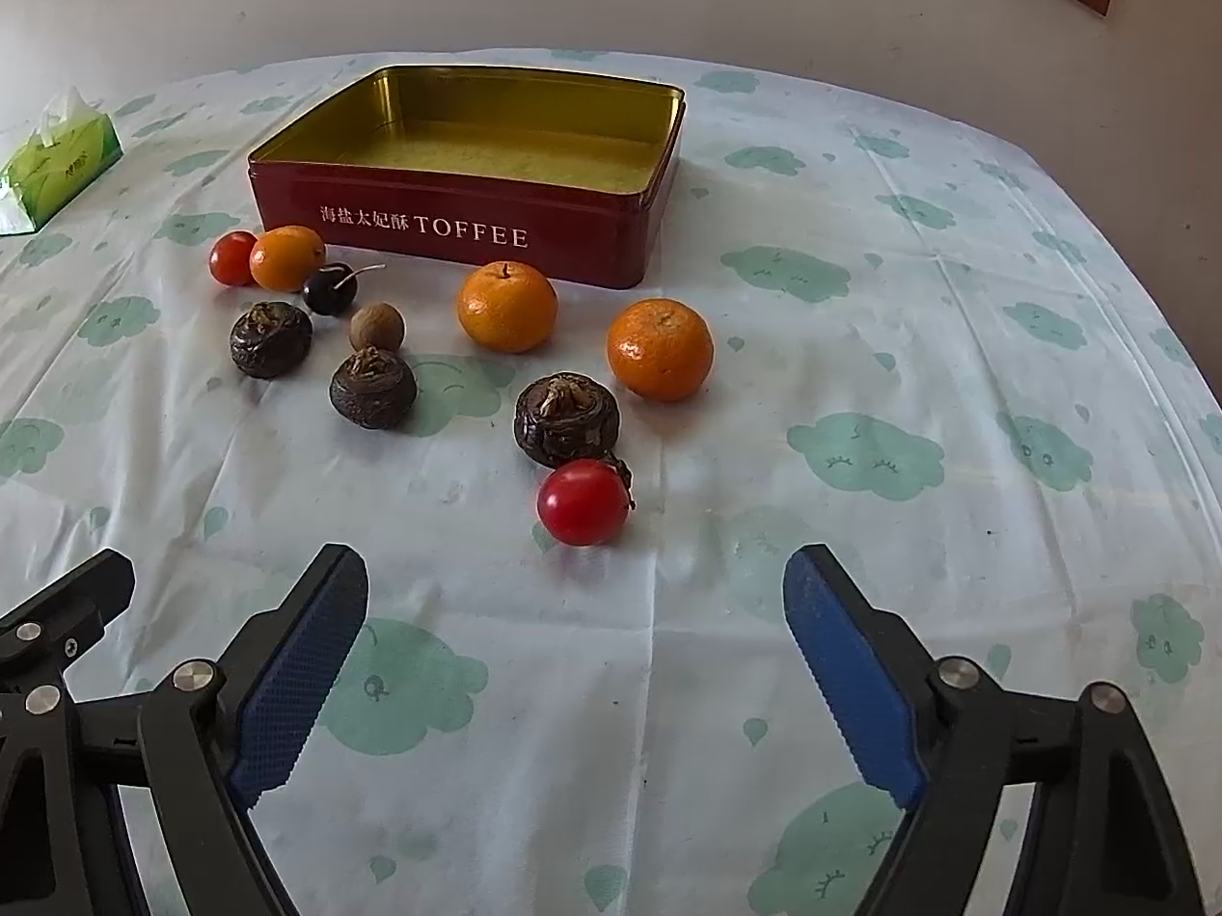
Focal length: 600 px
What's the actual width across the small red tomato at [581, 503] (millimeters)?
Approx. 29 millimeters
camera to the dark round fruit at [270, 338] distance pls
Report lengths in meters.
Approx. 0.228 meters
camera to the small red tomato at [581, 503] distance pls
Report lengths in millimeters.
Approx. 181 millimeters
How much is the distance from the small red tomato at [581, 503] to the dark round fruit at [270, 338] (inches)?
Approx. 5.9 inches
